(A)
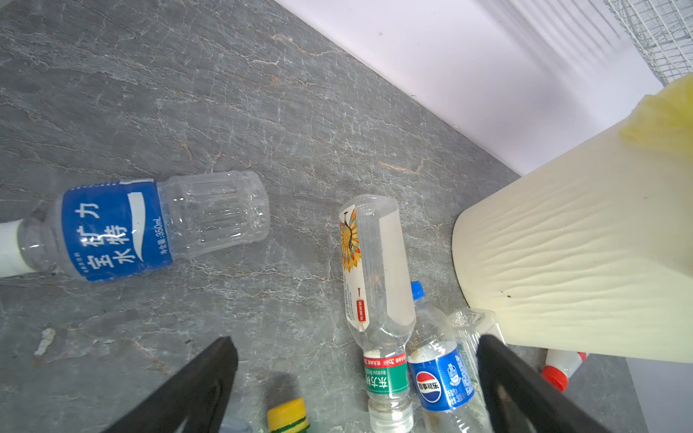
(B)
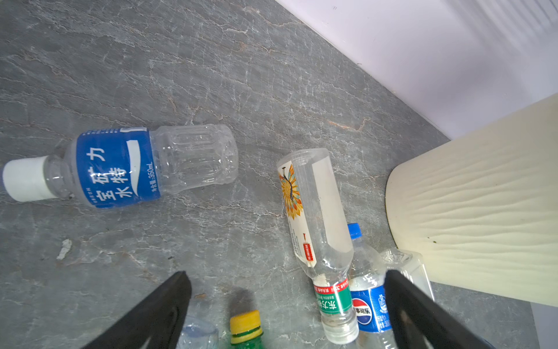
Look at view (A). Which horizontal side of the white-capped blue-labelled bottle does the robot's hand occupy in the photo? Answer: right
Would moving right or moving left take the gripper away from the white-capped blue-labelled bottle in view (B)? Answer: right
